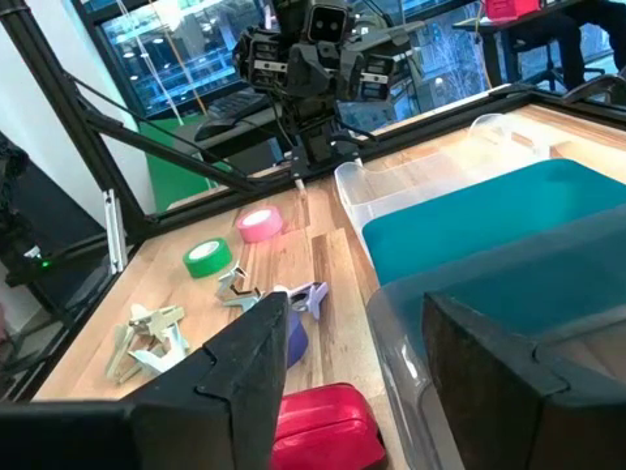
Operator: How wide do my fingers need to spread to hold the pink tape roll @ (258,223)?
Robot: 2.3 in.
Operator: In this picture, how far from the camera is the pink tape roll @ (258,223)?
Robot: 23.4 in.
